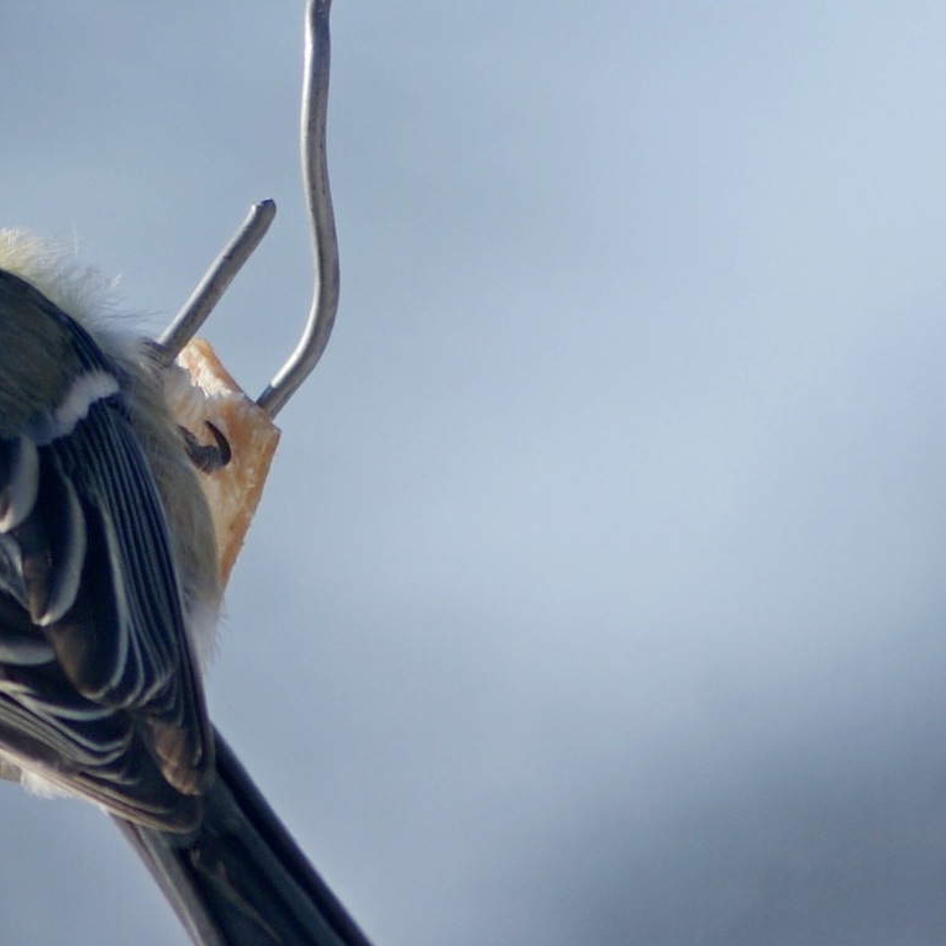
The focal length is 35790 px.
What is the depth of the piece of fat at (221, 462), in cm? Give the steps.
Edges: (192, 338), (224, 587)
Physical size ≈ 3.1 cm
Size in pixels = √((224 - 192)² + (587 - 338)²) = 251 px
Depth = focal length · physical size / size in pixels = 35790 · 3.1 / 251 = 442.0 cm
